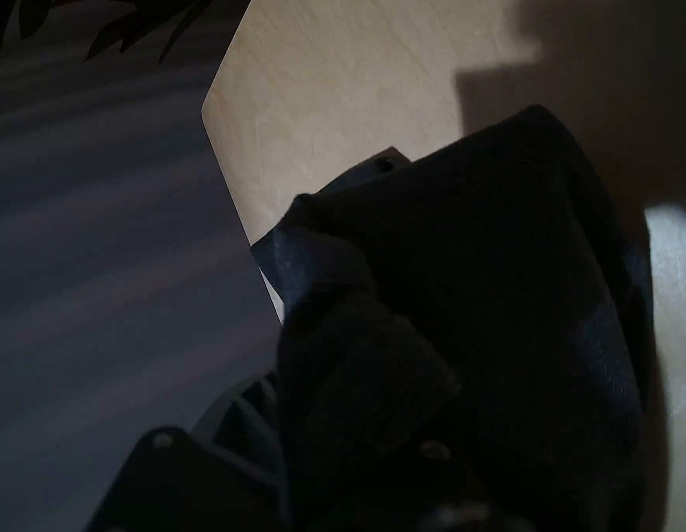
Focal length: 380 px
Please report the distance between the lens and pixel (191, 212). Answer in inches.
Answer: 35.1 inches
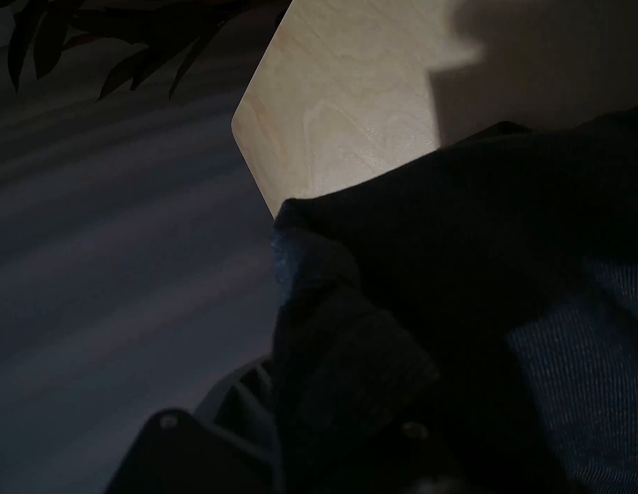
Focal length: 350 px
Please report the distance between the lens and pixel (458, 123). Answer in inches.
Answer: 7.4 inches
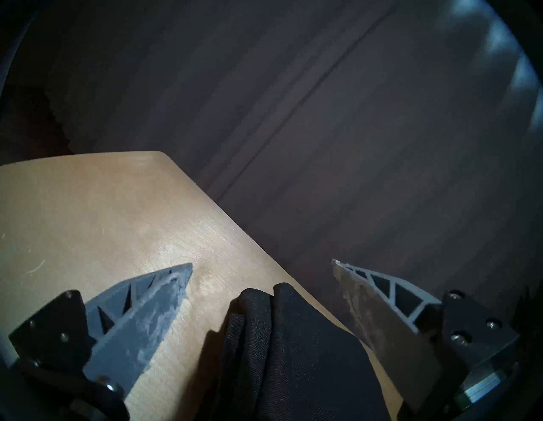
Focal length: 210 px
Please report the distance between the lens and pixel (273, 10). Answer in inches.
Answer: 28.9 inches
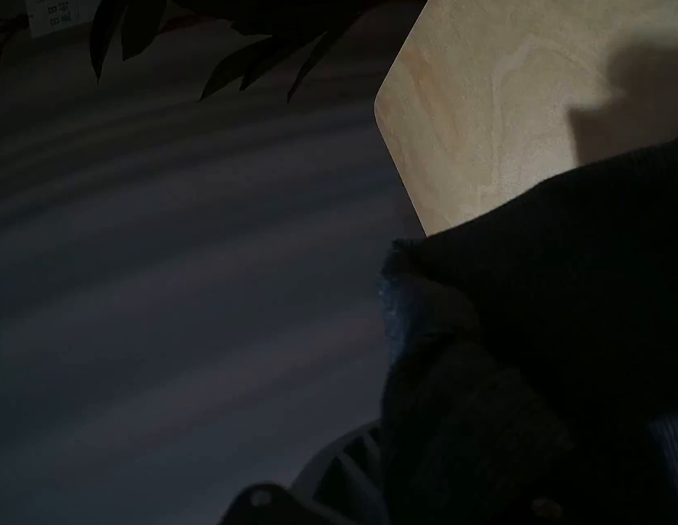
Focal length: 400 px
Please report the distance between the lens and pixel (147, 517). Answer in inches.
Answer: 24.7 inches
